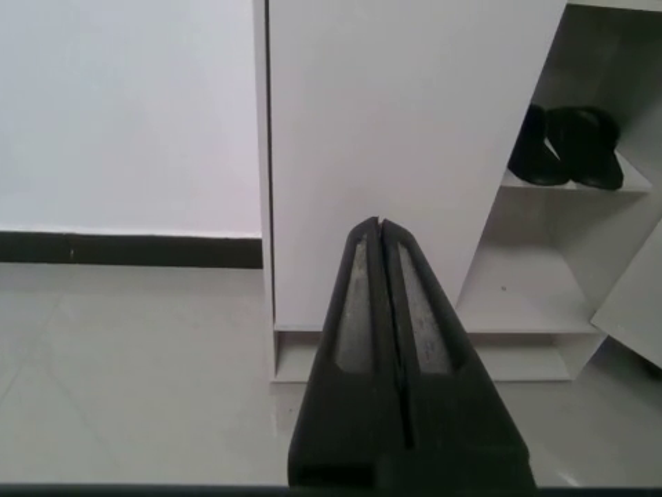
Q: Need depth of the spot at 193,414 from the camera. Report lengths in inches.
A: About 27.8in.
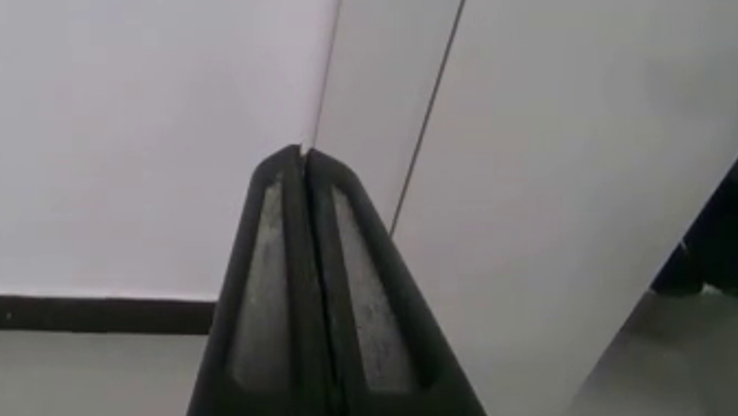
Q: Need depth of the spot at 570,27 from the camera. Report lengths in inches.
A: About 20.6in.
